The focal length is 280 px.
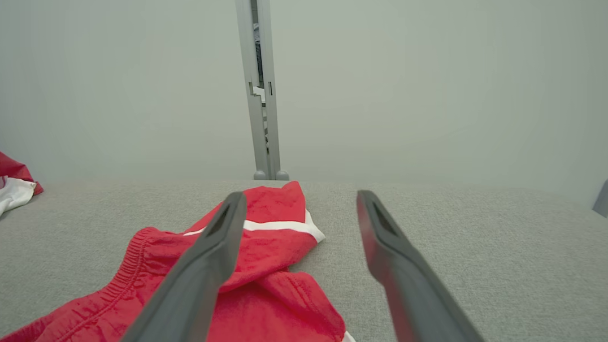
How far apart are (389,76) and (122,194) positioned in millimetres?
636

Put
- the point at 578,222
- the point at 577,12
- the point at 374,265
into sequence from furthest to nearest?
1. the point at 577,12
2. the point at 578,222
3. the point at 374,265

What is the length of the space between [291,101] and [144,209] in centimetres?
47.5

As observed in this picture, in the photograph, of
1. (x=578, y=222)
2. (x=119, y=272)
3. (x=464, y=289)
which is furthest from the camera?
(x=578, y=222)

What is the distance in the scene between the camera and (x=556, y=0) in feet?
2.005

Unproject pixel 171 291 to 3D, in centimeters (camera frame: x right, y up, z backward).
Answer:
(-3.2, -2.9, -6.5)

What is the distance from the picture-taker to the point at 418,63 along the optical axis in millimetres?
688

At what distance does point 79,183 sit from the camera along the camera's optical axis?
52.4 cm

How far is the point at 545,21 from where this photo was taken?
2.063 ft

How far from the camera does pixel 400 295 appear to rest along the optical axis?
7.0 centimetres

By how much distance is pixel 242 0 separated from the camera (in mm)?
674

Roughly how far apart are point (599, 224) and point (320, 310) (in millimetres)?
400

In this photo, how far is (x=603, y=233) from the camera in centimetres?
34.3

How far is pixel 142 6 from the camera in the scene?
2.292 feet

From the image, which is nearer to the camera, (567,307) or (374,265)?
(374,265)

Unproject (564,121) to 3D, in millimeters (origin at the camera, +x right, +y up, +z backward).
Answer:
(648, 124, -705)

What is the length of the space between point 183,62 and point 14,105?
0.641 metres

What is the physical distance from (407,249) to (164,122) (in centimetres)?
87.9

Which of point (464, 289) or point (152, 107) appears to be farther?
point (152, 107)

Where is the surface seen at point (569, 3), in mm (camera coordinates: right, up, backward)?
(581, 367, -610)

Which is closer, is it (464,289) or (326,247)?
(464,289)

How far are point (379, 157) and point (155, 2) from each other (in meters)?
0.713

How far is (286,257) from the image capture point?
25.9 centimetres
